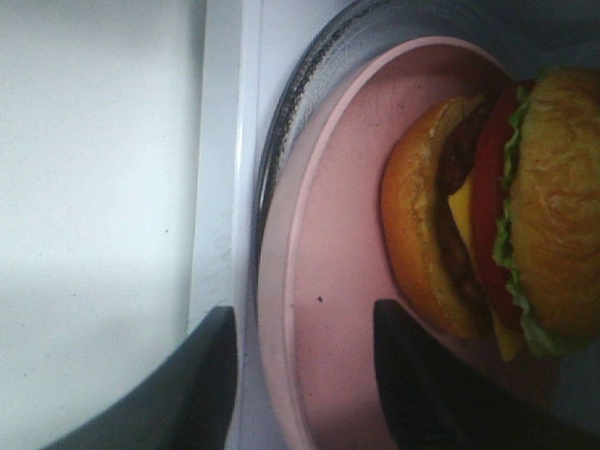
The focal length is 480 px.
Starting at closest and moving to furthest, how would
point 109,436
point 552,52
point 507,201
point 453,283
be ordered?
point 109,436, point 507,201, point 453,283, point 552,52

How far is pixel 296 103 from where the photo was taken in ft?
0.559

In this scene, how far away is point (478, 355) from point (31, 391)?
190 millimetres

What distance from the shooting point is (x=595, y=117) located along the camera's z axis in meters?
0.151

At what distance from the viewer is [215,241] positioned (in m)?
0.173

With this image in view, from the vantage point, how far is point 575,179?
0.477 ft

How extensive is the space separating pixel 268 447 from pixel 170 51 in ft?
0.523

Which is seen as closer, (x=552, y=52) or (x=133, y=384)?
(x=133, y=384)

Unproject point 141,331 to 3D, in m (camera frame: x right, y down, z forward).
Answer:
(-0.063, 0.042, 0.194)

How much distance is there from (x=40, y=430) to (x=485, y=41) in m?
0.275

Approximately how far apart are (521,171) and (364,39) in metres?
0.084

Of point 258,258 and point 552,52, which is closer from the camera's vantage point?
point 258,258

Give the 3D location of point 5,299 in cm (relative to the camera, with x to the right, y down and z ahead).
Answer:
(-9.8, 2.5, 16.4)

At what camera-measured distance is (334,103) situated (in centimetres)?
14.8

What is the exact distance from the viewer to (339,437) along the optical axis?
188 millimetres

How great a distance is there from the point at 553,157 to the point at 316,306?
0.304 feet

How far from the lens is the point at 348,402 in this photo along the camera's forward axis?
0.192m

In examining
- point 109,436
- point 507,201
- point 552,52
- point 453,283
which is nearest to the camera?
point 109,436

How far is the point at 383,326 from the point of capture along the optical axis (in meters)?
0.115

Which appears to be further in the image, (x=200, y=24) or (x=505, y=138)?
(x=200, y=24)

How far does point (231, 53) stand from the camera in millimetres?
169

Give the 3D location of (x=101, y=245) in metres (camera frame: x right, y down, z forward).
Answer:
(-0.075, 0.008, 0.183)

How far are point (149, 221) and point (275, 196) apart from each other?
6.8 centimetres
